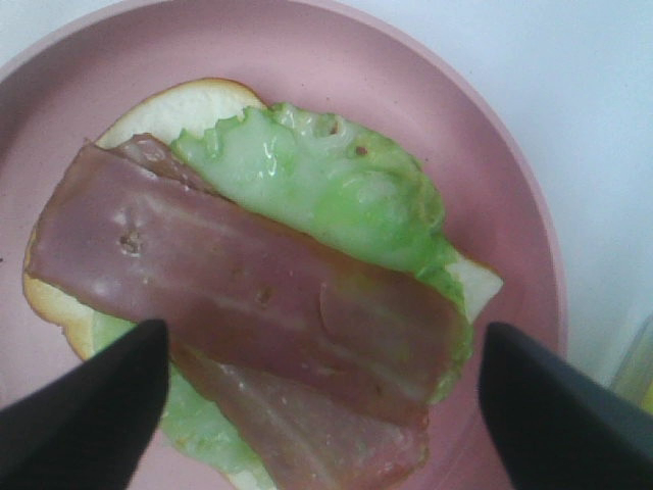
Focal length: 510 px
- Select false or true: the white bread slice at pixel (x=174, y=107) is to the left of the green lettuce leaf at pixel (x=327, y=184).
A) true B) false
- A
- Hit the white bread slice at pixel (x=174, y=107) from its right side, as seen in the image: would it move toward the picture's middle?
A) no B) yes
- A
